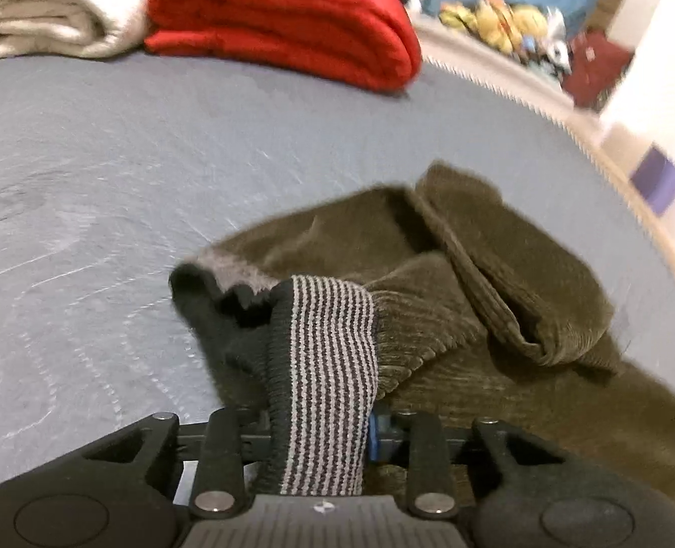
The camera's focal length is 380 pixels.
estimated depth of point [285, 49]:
67.8 centimetres
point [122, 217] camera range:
32.9 centimetres
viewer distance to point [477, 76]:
121.2 centimetres
